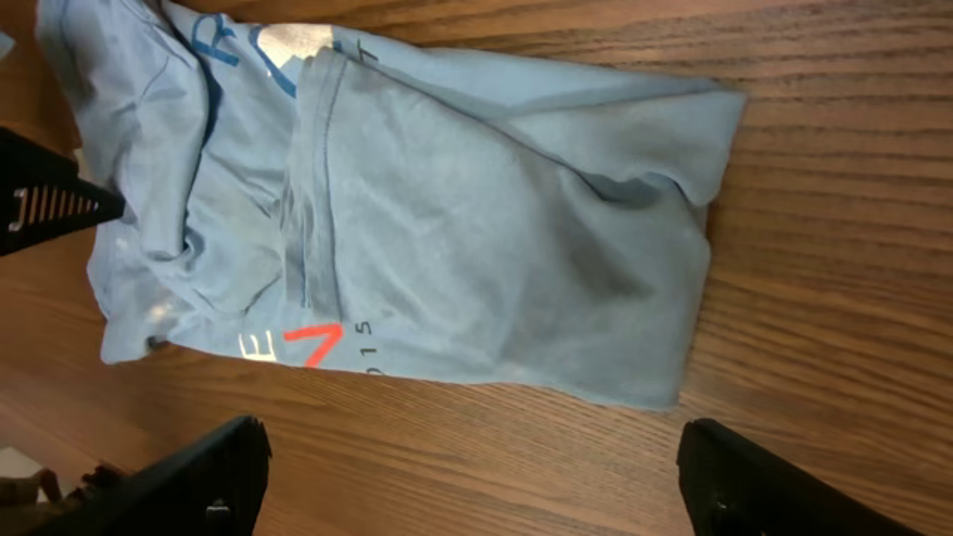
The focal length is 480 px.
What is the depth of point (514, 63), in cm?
22.3
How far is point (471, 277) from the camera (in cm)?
23.8
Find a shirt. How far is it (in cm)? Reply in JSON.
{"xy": [445, 224], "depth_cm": 23.6}
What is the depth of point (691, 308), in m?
0.221
